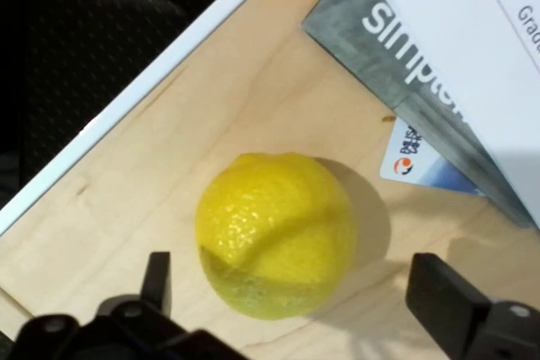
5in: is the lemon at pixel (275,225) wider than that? nope
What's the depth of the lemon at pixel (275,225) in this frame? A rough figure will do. approximately 16cm
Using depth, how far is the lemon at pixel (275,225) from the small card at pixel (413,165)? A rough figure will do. approximately 10cm
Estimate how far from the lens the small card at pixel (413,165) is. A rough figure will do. approximately 21cm
